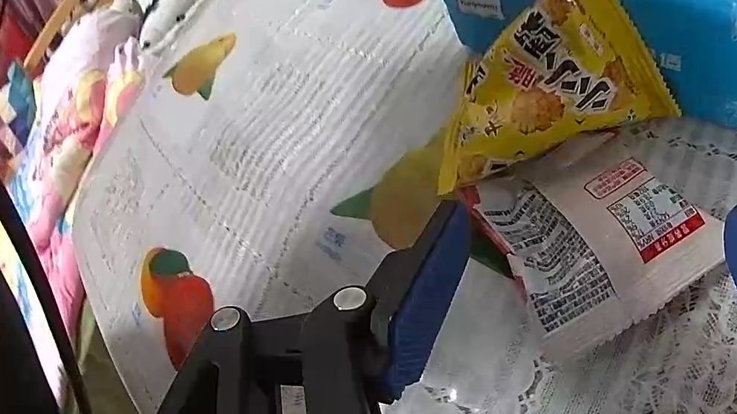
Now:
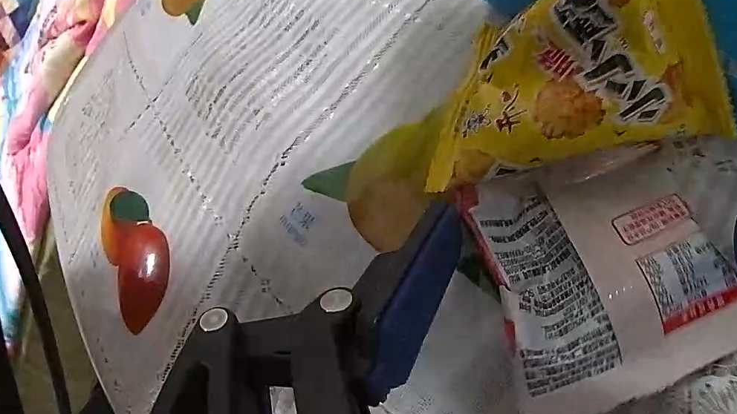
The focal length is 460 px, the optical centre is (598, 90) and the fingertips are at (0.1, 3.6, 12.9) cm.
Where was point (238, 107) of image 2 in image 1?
[263, 161]
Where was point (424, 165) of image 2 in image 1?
[434, 177]
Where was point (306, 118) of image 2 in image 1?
[326, 160]
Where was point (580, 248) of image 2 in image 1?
[566, 213]
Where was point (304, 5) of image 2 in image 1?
[309, 70]
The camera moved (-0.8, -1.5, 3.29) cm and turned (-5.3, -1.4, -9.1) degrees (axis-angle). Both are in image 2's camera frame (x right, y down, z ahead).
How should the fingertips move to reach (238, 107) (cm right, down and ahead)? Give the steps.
In image 1: (263, 161)
Lens distortion: large, but it has little effect on this depth
Corrected for the turn = (263, 161) rotated by (5.3, 1.4, 9.1) degrees = (278, 66)
Disparity in y = 66 - 107 = -41 px
Pixels from centre = 66 - 90 = -24 px
Depth = (focal length * move down - pixels from centre * move ahead) / disparity = (460 * (-1.5) - (-24) * 3.29) / (-41) = (-690 - (-78.96)) / (-41) = -611.04 / (-41) = 14.9 cm
Right of the camera ~ -15.1 cm
Down from the camera ~ 0.7 cm
Offset = (right, down, depth) - fingertips = (-15.1, 0.7, 14.9) - (0.1, 3.6, 12.9) = (-15.2, -2.9, 2.0) cm
Is that point where the fingertips would close? no
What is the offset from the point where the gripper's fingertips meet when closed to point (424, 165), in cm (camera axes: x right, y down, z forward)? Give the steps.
In image 1: (434, 177)
Lens distortion: small
Corrected for the turn = (434, 177) rotated by (5.3, 1.4, 9.1) degrees = (440, 108)
Disparity in y = 108 - 165 = -57 px
Pixels from centre = 108 - 90 = 18 px
Depth = (focal length * move down - pixels from centre * move ahead) / disparity = (460 * (-1.5) - 18 * 3.29) / (-57) = (-690 - 59.22) / (-57) = -749.22 / (-57) = 13.1 cm
Right of the camera ~ -5.3 cm
Down from the camera ~ 2.3 cm
Offset = (right, down, depth) - fingertips = (-5.3, 2.3, 13.1) - (0.1, 3.6, 12.9) = (-5.4, -1.3, 0.2) cm
Is that point where the fingertips would close? no
